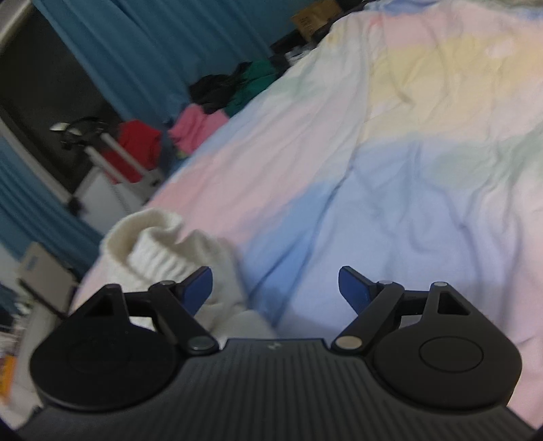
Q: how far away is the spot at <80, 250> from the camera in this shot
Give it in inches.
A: 56.1 inches
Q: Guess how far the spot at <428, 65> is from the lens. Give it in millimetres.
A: 296 millimetres
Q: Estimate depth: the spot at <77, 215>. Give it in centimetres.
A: 140.7 centimetres
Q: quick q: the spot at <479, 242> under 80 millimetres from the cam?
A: Nope
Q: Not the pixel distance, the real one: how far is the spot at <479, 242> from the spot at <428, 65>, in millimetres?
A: 315 millimetres
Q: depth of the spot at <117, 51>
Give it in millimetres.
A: 1063 millimetres
